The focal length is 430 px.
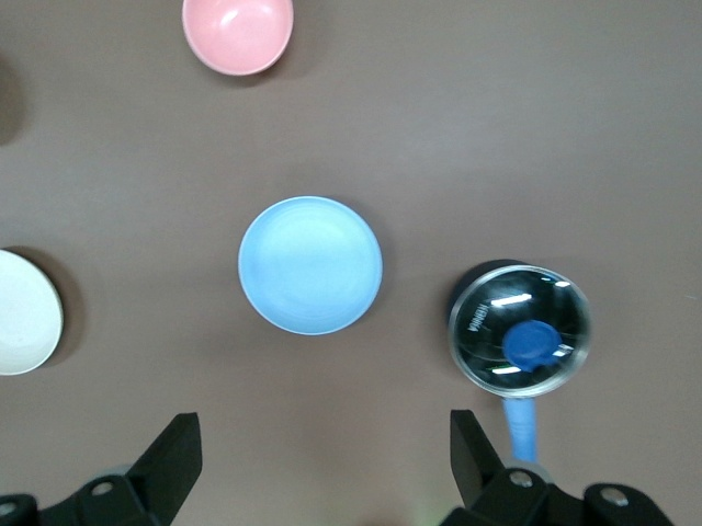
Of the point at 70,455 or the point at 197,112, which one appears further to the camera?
the point at 70,455

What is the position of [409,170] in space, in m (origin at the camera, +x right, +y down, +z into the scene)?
(0.076, -0.129, 0.579)

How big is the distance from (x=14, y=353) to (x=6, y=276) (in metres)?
0.119

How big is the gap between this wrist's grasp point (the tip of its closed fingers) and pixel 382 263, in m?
0.450

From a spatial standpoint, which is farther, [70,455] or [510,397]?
[70,455]

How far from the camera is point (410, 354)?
0.629m

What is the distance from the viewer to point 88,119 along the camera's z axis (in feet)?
1.972

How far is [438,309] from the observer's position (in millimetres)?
613

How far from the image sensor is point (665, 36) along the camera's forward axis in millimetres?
522

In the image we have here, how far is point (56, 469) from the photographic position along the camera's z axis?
71.2cm

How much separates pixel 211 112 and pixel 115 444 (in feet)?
1.825

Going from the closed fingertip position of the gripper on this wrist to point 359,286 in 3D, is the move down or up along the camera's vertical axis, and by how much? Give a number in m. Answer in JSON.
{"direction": "up", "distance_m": 0.029}

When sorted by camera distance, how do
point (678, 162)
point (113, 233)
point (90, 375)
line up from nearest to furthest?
point (678, 162), point (113, 233), point (90, 375)

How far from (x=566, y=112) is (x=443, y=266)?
0.841 ft

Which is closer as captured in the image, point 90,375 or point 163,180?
point 163,180

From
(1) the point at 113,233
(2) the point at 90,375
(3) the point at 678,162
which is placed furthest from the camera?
(2) the point at 90,375

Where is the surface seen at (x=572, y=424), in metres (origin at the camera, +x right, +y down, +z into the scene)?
(0.326, 0.239, 0.628)

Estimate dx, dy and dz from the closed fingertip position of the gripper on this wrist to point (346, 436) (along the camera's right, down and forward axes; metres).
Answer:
(-0.001, 0.209, 0.497)

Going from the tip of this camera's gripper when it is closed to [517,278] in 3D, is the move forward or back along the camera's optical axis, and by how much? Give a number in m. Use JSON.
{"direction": "forward", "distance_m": 0.379}

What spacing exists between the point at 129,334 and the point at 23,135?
12.96 inches

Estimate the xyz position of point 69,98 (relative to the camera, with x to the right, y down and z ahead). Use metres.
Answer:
(-0.404, -0.237, 0.597)

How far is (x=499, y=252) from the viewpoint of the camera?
23.18 inches

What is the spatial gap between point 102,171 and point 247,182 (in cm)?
21.6

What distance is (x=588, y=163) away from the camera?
1.828 feet

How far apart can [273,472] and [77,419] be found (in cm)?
33.5

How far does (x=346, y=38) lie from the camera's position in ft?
1.811

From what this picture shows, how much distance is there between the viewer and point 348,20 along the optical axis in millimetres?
547
